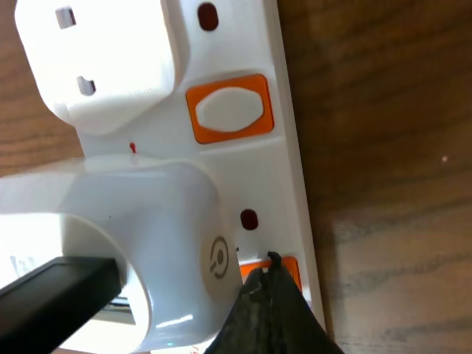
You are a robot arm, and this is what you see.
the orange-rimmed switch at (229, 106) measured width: 1.5 centimeters.
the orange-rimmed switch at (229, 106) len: 2.2 centimeters.
